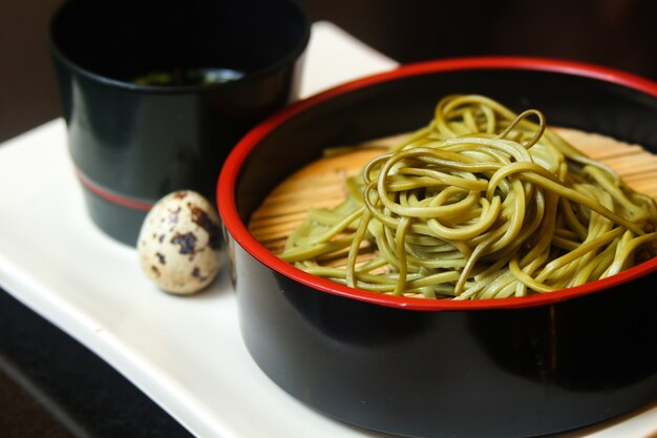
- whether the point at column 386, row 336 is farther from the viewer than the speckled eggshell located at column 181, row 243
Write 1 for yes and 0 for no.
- 0
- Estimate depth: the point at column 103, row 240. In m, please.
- roughly 0.524 m
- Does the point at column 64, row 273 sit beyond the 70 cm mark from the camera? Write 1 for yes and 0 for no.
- 0
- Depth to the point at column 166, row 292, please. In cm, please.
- roughly 49.4 cm
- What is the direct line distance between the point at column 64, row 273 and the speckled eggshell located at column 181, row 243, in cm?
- roughly 4.4 cm
